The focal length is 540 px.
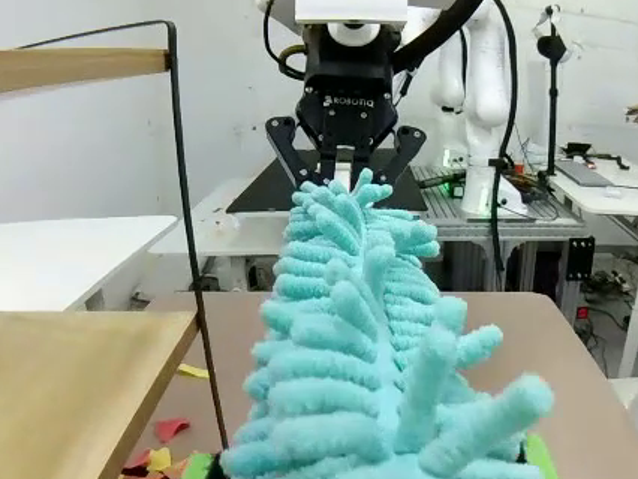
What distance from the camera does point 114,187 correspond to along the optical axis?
2.596 meters

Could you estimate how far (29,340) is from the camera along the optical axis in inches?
12.95

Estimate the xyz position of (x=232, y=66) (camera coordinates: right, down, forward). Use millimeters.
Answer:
(-496, -1010, 3015)

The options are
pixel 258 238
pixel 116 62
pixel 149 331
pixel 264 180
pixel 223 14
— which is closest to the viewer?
pixel 116 62

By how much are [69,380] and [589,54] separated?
332.9cm

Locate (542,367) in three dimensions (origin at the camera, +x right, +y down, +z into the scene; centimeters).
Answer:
(25.4, 14.0, 56.2)

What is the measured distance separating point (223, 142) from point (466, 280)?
1683 mm

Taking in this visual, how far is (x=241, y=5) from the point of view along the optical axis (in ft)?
9.544

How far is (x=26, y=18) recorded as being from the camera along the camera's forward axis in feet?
5.658

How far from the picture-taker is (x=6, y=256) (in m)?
1.047

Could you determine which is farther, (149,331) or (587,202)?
(587,202)

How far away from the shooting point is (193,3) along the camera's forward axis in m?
2.900

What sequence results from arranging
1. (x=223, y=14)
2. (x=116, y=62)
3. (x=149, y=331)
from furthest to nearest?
(x=223, y=14) > (x=149, y=331) > (x=116, y=62)

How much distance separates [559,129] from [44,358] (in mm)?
3203

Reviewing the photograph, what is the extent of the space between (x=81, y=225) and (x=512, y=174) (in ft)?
4.878

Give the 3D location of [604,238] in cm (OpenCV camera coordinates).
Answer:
(190.8, -5.1, 329.3)

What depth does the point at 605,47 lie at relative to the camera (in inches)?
111.12

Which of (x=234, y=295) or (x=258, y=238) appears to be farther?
(x=258, y=238)

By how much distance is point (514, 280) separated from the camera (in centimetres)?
219.4

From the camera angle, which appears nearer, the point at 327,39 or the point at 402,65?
the point at 327,39

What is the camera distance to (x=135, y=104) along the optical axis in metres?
2.841

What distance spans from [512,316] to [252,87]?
2638 millimetres

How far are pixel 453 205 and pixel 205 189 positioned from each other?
1.819 m
